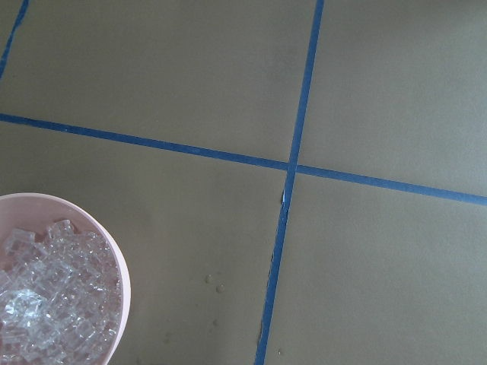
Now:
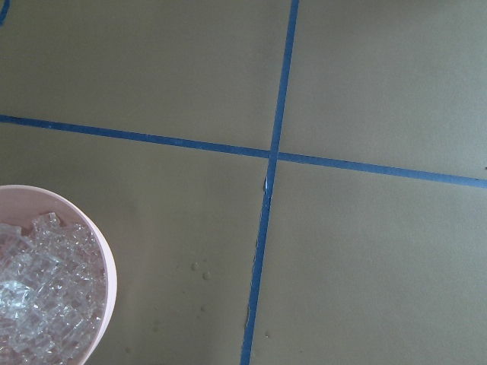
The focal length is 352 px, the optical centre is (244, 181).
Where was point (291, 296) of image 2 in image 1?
[305, 314]
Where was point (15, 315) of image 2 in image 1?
[27, 324]
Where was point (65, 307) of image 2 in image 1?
[78, 318]
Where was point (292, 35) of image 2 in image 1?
[315, 44]
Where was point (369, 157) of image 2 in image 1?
[390, 173]
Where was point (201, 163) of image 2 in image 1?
[218, 173]
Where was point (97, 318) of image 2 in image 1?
[110, 330]
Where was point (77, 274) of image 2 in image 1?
[91, 284]
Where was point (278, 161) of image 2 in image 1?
[297, 174]
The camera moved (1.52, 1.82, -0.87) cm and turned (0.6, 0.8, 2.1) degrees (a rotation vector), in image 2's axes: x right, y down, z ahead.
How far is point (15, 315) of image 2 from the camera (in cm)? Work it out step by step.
In image 1: (27, 324)
Lens distortion: small
Without the rotation = (27, 324) rotated by (-0.6, -0.8, -2.1) degrees = (25, 338)
Disparity in y = 338 − 315 = 23 px
Pixels from centre = 338 − 181 = 157 px
Depth = (focal length × move down − pixels from centre × move ahead) / disparity = (352 × 1.82 − 157 × (-0.87)) / 23 = (640.64 − (-136.59)) / 23 = 777.23 / 23 = 33.8 cm
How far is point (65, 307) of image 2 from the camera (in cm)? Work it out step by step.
In image 1: (78, 318)
Lens distortion: small
Without the rotation = (78, 318) rotated by (-0.6, -0.8, -2.1) degrees = (77, 329)
Disparity in y = 329 − 307 = 22 px
Pixels from centre = 329 − 181 = 148 px
Depth = (focal length × move down − pixels from centre × move ahead) / disparity = (352 × 1.82 − 148 × (-0.87)) / 22 = (640.64 − (-128.76)) / 22 = 769.4 / 22 = 35.0 cm
